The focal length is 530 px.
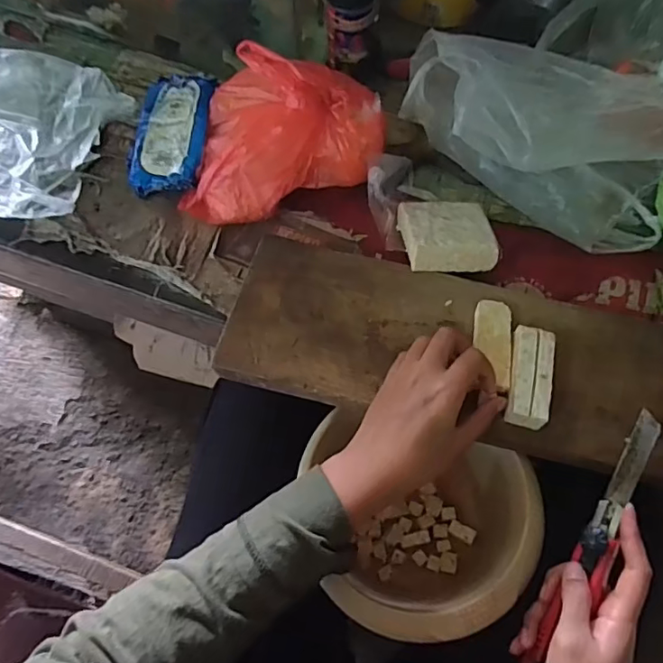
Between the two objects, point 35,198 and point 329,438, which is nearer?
point 329,438

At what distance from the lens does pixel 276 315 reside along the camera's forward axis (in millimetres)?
496

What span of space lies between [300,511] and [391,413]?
0.099 metres

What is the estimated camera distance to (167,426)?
3.862 feet

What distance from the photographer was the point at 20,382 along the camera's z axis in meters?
1.242

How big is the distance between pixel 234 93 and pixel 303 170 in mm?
113

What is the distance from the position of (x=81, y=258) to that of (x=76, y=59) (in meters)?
0.301

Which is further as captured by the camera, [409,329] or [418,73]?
[418,73]

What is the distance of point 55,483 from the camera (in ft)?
3.742

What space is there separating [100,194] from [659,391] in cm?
59.9

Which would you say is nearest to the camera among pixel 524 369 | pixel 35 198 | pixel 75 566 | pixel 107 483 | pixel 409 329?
pixel 524 369

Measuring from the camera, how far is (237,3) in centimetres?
67.0

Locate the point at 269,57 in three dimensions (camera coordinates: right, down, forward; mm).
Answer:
(-57, -261, 514)

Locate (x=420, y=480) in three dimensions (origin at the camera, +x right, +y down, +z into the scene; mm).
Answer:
(71, 116, 406)

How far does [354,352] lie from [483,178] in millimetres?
254

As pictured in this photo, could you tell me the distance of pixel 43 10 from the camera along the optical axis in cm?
72.4

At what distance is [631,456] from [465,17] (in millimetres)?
586

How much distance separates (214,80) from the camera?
59.9cm

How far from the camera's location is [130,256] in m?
0.563

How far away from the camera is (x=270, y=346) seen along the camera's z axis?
0.483m

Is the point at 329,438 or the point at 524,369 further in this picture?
the point at 329,438

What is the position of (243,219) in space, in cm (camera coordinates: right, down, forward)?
(-9.1, -11.8, 57.2)

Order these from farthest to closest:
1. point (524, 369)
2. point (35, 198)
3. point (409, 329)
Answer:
point (35, 198) > point (409, 329) > point (524, 369)
